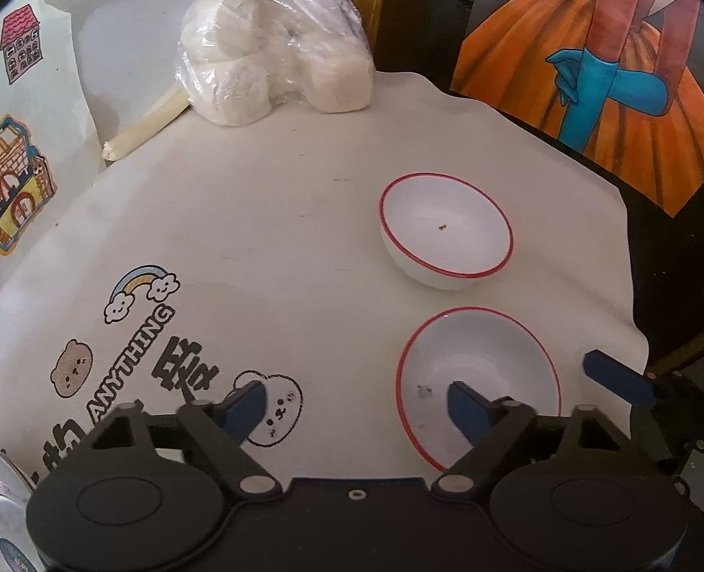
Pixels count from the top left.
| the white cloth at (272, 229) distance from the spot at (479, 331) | 14.9 cm |
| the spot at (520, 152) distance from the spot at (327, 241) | 26.2 cm |
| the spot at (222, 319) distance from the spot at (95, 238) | 14.0 cm |
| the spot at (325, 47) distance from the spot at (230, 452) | 31.7 cm |
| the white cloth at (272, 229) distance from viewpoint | 22.8 cm |
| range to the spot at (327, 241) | 22.7 cm |
